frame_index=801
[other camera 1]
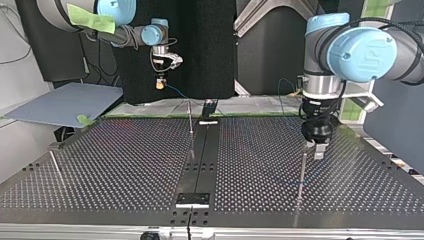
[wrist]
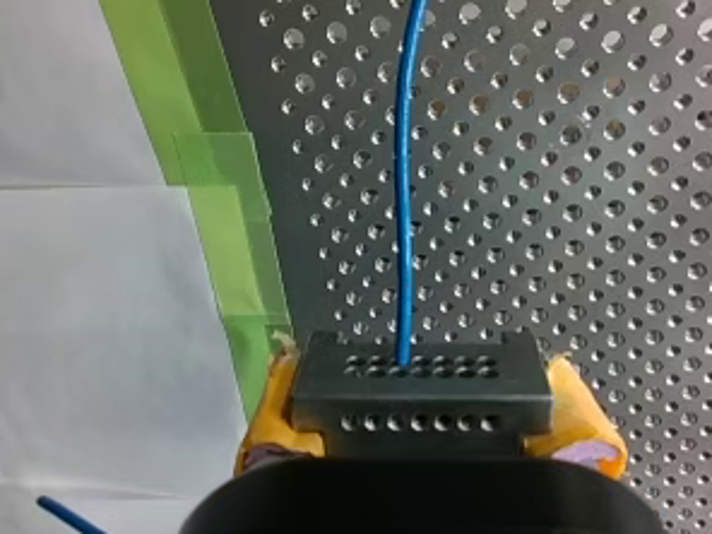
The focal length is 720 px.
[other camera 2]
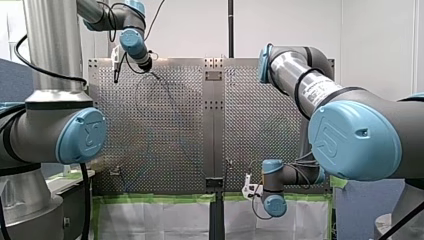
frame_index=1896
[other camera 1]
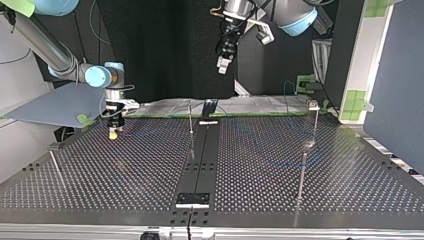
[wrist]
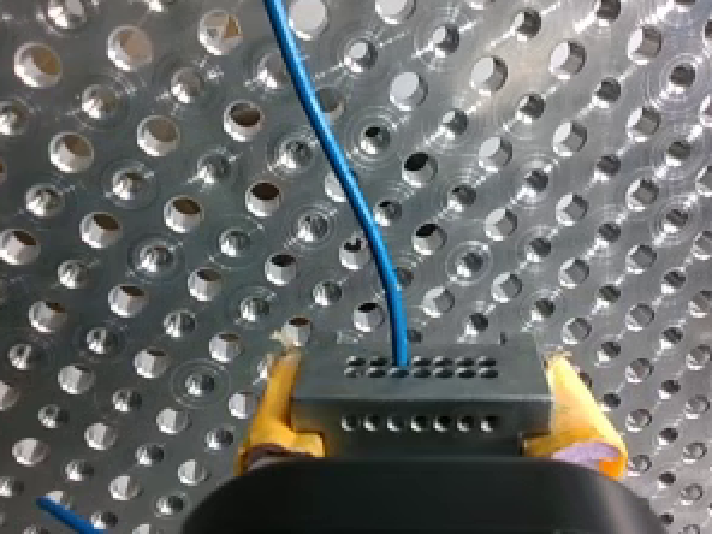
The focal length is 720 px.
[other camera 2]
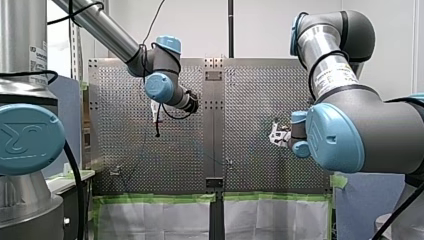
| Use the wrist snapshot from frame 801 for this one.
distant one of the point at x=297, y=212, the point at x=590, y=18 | The point at x=297, y=212 |
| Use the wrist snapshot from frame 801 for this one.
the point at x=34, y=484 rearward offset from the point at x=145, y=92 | 19.9cm |
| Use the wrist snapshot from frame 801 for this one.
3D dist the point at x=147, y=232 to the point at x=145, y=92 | 7.9cm |
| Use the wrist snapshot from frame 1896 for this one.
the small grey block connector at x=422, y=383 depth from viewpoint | 11.6cm |
